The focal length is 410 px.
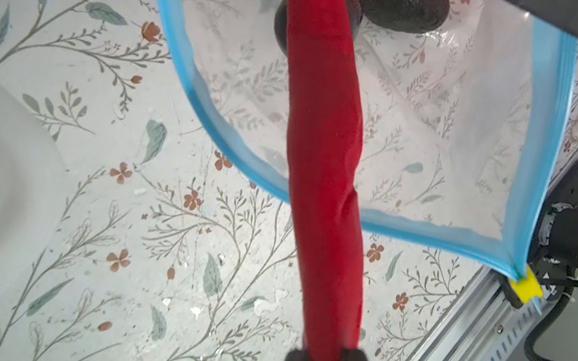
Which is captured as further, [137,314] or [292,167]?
[137,314]

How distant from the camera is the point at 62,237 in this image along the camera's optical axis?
0.270 metres

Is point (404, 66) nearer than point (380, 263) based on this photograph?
Yes

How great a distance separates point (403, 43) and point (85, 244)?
289mm

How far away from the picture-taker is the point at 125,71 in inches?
10.41

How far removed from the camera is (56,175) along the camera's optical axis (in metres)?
0.167

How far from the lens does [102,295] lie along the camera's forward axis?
0.287 metres

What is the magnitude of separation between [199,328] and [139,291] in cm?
5.3

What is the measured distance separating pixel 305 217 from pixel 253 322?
0.251 meters

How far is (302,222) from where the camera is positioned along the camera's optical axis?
109mm

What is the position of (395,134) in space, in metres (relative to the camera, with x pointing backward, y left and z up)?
(-0.366, -0.098, 0.041)

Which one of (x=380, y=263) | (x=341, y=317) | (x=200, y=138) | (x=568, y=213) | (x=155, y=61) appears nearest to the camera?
(x=341, y=317)

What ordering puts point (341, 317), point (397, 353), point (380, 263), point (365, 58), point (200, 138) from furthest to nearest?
point (397, 353) → point (380, 263) → point (365, 58) → point (200, 138) → point (341, 317)

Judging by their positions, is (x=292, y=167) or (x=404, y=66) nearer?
(x=292, y=167)

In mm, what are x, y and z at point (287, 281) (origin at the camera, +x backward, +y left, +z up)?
(-346, 0, -77)

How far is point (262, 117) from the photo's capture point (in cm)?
30.9

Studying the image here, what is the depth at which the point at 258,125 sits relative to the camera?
1.012 feet

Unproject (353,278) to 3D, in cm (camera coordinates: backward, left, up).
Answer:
(-10.2, -1.6, -2.2)

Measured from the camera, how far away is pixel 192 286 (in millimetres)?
311

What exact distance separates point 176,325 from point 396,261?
20.3cm

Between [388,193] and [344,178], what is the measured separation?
273 mm

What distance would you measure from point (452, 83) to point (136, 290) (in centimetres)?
32.3

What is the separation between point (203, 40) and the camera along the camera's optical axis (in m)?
0.280
